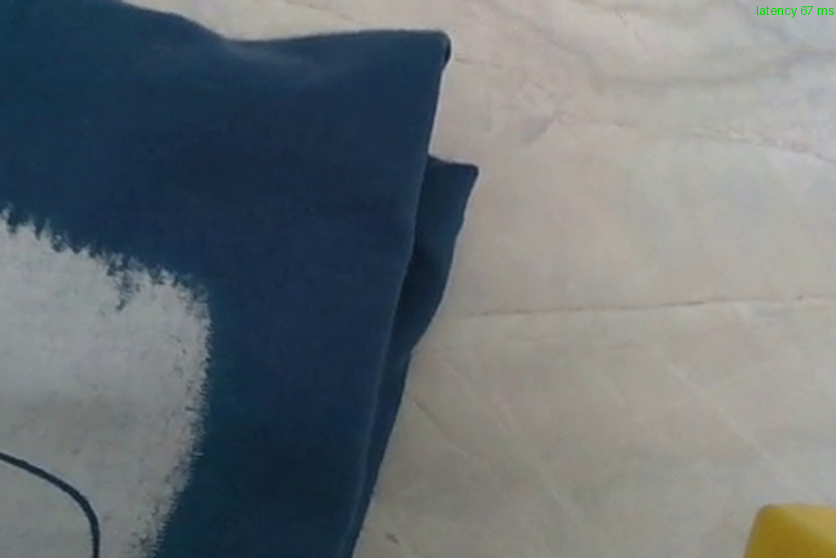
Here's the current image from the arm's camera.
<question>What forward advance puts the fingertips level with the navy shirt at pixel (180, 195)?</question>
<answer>74 millimetres.</answer>
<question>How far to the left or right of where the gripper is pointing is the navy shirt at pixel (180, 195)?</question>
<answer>Left by 25 millimetres.</answer>
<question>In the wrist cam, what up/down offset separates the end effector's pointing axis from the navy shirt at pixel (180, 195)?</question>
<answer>Up by 12 millimetres.</answer>
